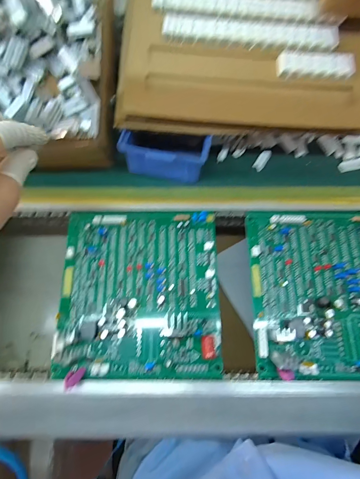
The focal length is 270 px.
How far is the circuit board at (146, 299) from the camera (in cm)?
30.0
